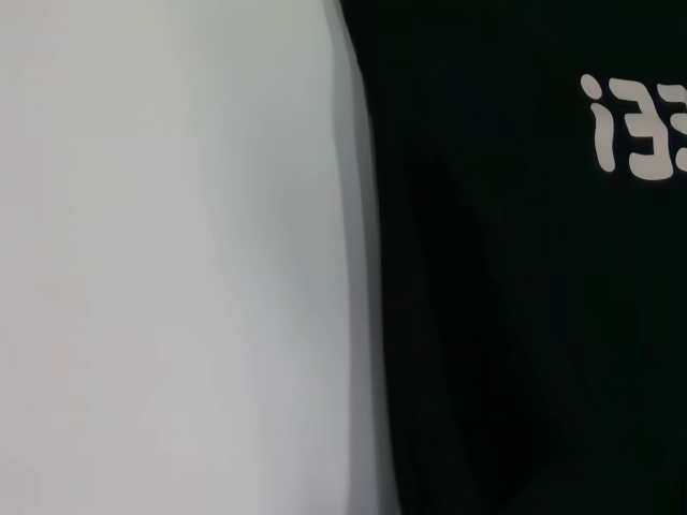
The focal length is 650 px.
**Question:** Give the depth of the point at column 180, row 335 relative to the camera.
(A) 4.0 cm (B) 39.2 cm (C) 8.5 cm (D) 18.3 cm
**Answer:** D

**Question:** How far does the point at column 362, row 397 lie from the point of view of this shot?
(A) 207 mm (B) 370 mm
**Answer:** A

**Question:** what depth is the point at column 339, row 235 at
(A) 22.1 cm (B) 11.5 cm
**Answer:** A

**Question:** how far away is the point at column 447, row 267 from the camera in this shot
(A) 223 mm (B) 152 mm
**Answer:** A

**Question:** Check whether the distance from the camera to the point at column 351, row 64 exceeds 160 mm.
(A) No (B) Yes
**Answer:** B

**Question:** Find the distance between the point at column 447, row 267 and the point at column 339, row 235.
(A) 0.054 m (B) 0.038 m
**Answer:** B

